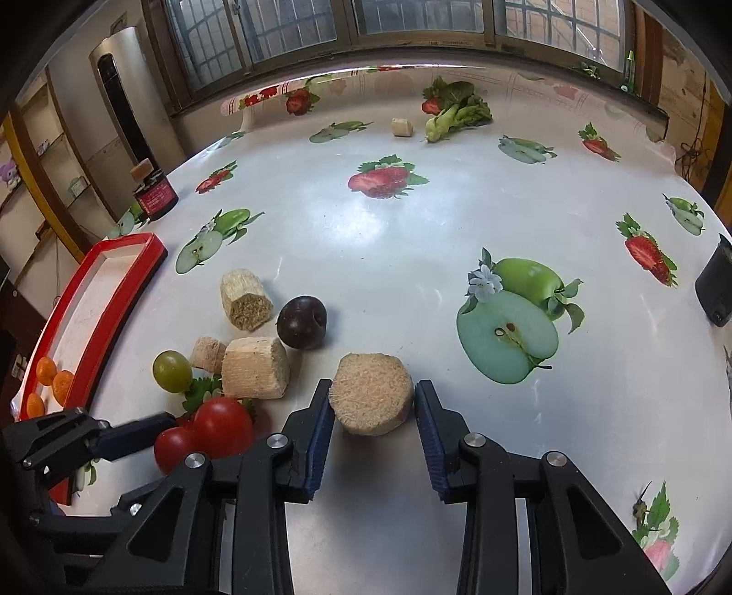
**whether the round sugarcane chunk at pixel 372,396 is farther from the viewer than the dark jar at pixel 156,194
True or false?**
False

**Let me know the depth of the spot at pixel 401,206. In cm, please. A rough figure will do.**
The camera is 21 centimeters from the spot at pixel 401,206.

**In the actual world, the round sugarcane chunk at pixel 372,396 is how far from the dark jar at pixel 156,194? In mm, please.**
Estimated: 408 millimeters.

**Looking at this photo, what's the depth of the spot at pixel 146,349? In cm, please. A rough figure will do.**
Approximately 17 centimeters.

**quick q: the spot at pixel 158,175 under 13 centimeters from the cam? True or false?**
False

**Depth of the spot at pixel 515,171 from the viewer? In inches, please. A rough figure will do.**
Roughly 9 inches.

